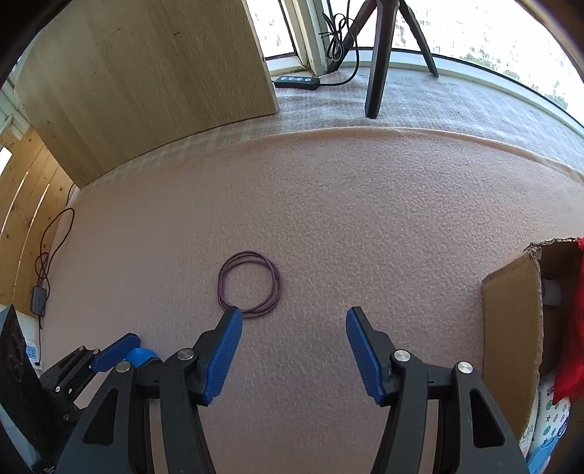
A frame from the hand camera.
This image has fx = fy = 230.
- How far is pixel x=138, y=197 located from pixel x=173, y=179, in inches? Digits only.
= 2.6
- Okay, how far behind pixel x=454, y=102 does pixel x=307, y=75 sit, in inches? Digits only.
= 2.7
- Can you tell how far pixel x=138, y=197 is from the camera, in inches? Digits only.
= 9.7
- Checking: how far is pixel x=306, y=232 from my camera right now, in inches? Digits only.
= 6.7
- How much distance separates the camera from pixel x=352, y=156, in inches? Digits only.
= 7.3
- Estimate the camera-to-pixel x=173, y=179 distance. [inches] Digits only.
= 9.3
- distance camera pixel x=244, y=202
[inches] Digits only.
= 7.6
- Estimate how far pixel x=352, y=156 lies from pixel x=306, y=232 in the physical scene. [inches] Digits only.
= 3.4
